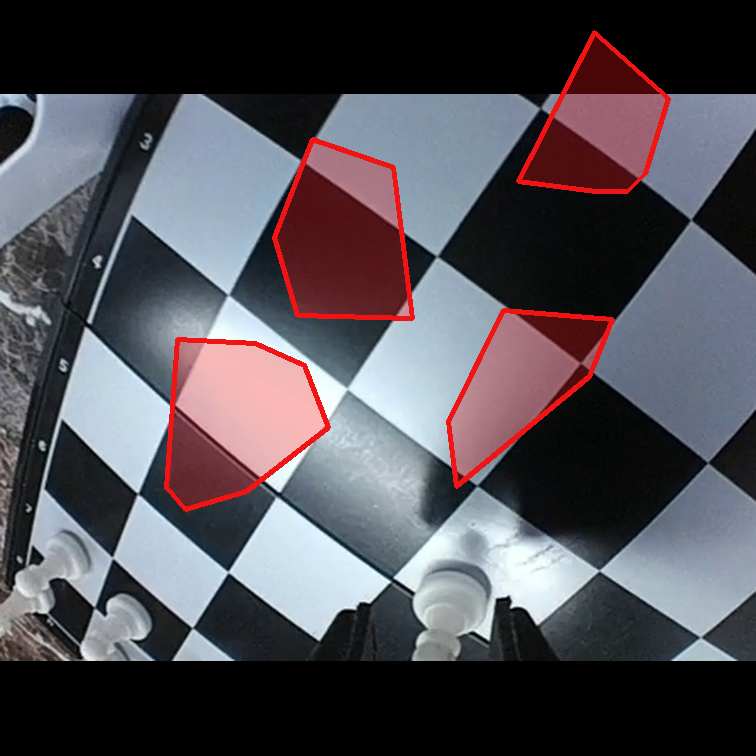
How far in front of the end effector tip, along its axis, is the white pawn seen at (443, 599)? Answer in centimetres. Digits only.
2
